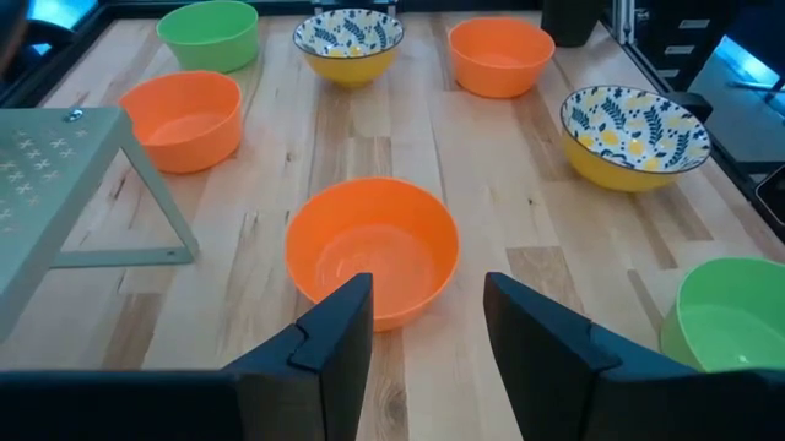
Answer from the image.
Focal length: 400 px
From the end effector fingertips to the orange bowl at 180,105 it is 16.4 in.
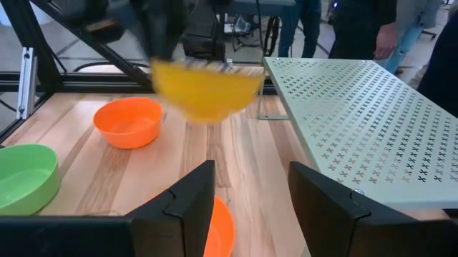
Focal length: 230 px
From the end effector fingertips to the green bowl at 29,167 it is 16.1 in.
